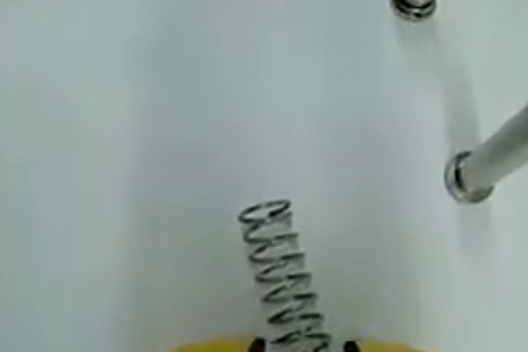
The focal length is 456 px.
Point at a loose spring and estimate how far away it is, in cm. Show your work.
Pixel: (286, 288)
Edge pixels: (261, 299), (313, 284)
Span in pixels = √((313 − 261)² + (299 − 284)²) = 54 px
Real span ≈ 1.6 cm
Depth = focal length × real span / span in pixels = 456 × 1.6 / 54 = 13.5 cm
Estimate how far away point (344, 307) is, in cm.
12.7
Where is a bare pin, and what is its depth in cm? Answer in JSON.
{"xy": [515, 140], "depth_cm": 9.8}
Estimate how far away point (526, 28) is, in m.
0.16
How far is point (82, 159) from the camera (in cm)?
14.2
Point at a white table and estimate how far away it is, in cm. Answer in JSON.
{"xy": [87, 157], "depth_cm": 14.2}
